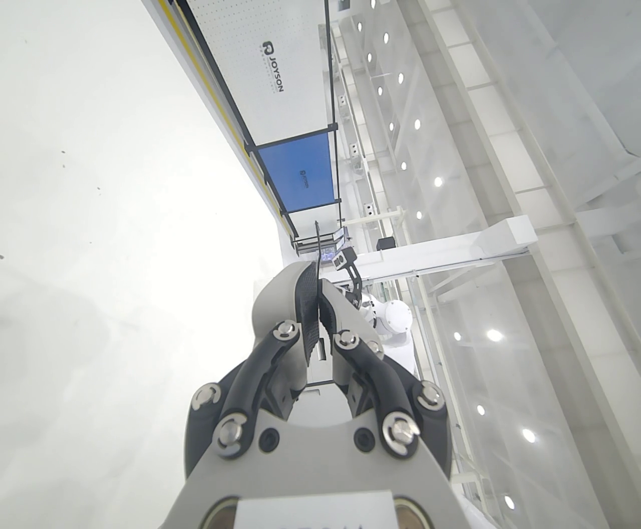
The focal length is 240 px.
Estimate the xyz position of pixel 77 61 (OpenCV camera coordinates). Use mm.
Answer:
(-204, -185, 182)

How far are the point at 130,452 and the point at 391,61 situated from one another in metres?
6.76

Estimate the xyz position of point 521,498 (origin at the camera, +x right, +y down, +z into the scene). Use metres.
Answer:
(3.137, 3.361, 3.263)

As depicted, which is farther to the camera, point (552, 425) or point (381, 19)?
point (381, 19)

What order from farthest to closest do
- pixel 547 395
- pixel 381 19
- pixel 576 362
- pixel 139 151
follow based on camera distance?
pixel 381 19 > pixel 547 395 > pixel 576 362 > pixel 139 151

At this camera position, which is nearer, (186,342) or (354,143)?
(186,342)

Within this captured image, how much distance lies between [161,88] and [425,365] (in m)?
6.00

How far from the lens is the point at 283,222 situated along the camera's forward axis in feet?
12.94

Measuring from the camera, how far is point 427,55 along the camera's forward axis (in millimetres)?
4091

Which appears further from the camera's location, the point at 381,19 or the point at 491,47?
the point at 381,19

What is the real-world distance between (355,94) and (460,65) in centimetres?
251.9

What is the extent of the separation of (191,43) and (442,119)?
4166 mm

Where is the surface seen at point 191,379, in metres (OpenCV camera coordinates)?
(-0.142, 0.113, 0.252)

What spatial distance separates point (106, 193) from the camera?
19.3 centimetres

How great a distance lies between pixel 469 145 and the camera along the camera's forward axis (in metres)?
3.69

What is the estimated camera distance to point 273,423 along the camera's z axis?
2.49 inches

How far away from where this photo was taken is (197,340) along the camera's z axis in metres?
0.28

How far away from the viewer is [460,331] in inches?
171.17

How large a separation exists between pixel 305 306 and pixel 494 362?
187.76 inches

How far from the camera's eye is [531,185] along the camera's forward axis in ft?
9.60

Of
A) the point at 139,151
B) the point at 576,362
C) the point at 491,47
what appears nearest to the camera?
the point at 139,151

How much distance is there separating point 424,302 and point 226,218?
544.5cm

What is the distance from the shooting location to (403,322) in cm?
47.4
